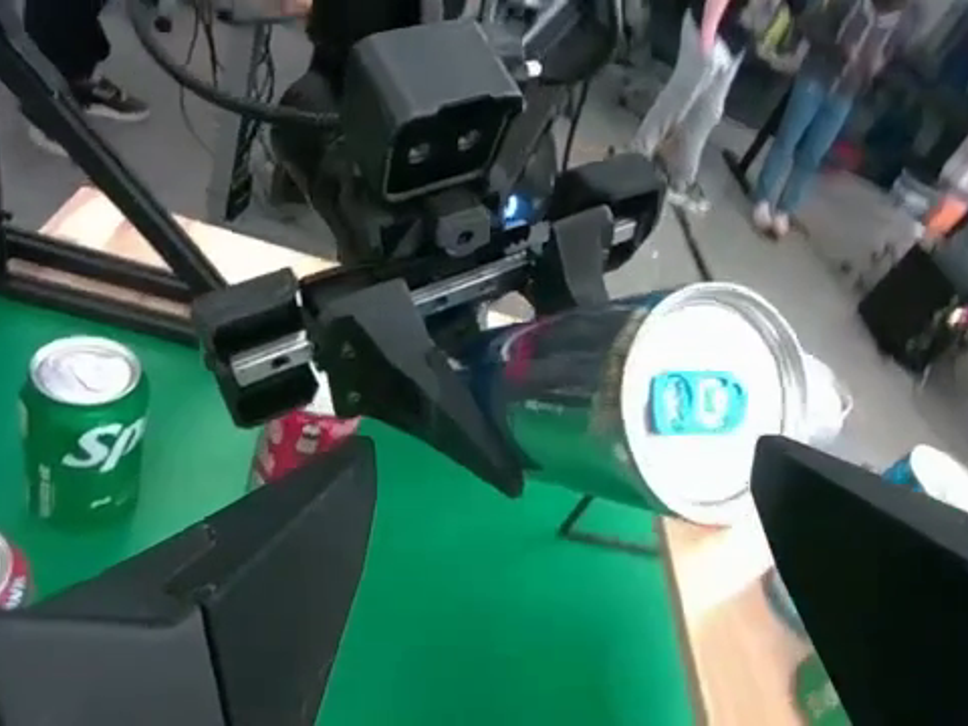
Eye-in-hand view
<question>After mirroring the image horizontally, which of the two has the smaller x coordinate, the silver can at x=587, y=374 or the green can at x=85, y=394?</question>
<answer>The silver can.</answer>
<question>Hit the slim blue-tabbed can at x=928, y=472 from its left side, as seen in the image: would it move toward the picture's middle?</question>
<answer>No.</answer>
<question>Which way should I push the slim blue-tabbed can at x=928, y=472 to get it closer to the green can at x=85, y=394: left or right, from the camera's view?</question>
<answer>Left.</answer>
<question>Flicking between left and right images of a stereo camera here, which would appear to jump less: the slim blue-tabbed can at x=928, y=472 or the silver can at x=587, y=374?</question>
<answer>The slim blue-tabbed can.</answer>
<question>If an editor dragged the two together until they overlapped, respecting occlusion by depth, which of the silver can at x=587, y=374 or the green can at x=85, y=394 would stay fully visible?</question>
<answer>The silver can.</answer>
